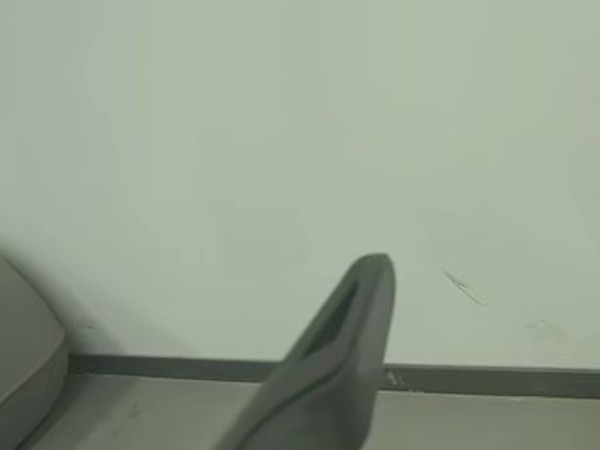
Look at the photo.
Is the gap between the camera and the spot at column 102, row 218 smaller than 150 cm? Yes.
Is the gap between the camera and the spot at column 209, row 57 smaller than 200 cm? Yes.
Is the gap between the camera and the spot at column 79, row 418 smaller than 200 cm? Yes.
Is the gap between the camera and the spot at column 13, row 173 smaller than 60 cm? No.
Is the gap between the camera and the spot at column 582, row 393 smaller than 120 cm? Yes.
